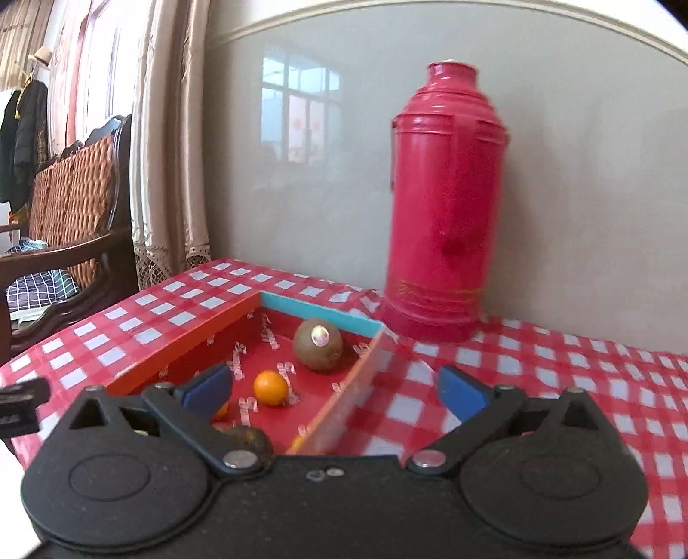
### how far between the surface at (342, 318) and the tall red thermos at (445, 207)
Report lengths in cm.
17.6 cm.

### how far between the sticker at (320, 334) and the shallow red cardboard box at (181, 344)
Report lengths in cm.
14.9 cm.

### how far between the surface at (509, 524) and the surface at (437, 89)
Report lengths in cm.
41.7 cm.

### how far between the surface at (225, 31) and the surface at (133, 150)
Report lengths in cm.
37.4 cm.

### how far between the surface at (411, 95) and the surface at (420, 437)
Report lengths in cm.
50.4 cm.

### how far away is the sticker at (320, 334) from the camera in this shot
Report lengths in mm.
343 mm.

